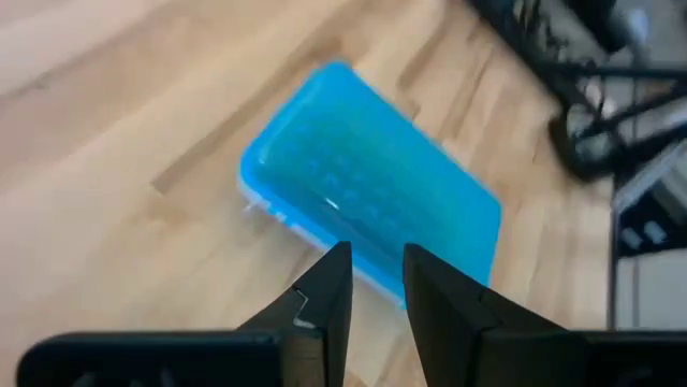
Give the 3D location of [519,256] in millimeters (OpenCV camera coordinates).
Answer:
(197, 67, 395)

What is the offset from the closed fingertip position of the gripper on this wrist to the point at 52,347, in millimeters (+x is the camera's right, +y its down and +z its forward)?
(-40, -4, -74)

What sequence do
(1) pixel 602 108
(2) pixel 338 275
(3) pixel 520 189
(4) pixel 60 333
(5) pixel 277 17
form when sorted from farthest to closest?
1. (1) pixel 602 108
2. (3) pixel 520 189
3. (5) pixel 277 17
4. (4) pixel 60 333
5. (2) pixel 338 275

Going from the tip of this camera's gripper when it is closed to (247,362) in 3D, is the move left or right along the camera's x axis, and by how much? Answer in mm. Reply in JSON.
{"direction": "left", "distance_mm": 20}

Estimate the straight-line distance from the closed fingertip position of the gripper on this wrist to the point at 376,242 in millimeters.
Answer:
128

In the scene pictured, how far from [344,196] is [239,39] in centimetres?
18.7

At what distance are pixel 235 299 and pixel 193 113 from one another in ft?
0.475

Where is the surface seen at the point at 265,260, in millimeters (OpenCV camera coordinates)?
(-60, 46, 256)

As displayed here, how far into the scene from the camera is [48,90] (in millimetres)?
227

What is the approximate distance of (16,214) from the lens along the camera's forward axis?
19.8cm

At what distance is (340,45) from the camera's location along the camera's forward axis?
375 mm

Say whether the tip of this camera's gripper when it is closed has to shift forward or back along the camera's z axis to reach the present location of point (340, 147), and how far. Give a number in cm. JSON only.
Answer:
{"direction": "forward", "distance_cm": 14.3}

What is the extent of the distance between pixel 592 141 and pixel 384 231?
474mm

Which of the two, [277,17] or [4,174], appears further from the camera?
[277,17]

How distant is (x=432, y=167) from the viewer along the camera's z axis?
28.3 centimetres

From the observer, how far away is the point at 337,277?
0.262 ft

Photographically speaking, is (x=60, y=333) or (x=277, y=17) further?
(x=277, y=17)

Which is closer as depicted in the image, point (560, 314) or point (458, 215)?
point (458, 215)

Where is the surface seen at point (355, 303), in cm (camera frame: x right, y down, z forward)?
(0.7, 8.5, 27.9)

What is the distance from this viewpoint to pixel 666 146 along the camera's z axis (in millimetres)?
526

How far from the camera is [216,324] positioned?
0.227 meters

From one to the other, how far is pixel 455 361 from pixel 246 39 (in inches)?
12.83

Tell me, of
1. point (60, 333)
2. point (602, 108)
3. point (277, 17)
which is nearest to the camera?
point (60, 333)

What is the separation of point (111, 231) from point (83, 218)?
0.017 metres

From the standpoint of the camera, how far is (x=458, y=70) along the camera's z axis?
1.544 feet

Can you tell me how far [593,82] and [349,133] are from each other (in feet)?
1.724

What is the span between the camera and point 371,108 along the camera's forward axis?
0.924 ft
